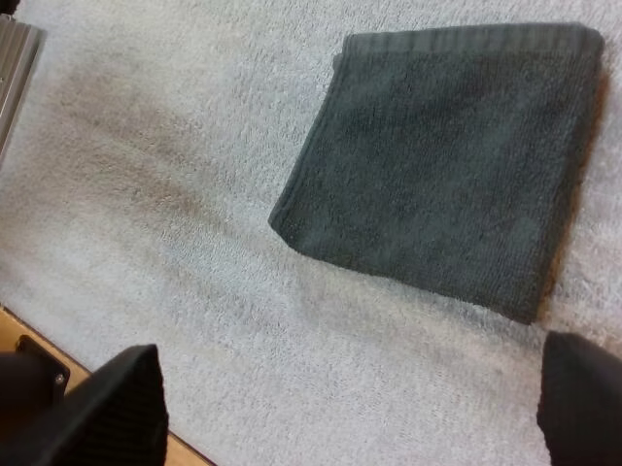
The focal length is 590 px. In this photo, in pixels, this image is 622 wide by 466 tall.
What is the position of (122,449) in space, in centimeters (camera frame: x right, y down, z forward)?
(-2.8, 3.0, 8.7)

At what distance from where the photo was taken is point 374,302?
35.4 cm

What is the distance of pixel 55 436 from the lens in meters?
0.073

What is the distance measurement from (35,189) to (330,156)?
1.071 ft

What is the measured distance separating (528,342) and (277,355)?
0.517ft

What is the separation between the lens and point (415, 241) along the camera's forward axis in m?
0.341

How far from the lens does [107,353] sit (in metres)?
0.470

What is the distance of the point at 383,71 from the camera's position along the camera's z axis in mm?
377

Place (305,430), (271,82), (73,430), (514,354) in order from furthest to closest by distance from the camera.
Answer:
(271,82) > (305,430) > (514,354) > (73,430)

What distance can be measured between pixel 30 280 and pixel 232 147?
24.8cm

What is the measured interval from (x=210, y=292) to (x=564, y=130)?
25.3 cm

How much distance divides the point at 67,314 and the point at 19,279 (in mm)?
82

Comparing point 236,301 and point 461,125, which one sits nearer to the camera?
point 461,125

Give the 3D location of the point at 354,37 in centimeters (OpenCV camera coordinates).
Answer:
(2.4, -13.6, 39.4)

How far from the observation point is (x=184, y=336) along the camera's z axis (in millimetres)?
430

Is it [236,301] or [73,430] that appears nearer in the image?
[73,430]

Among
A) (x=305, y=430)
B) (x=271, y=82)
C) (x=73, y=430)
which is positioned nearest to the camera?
(x=73, y=430)

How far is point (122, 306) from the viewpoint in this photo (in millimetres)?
470

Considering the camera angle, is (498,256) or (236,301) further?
(236,301)

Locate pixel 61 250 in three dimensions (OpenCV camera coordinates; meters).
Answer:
(-0.226, 0.008, 0.525)

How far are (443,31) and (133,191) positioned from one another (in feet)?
0.900

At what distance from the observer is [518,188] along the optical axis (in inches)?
12.52

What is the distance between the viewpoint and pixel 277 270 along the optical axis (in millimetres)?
396
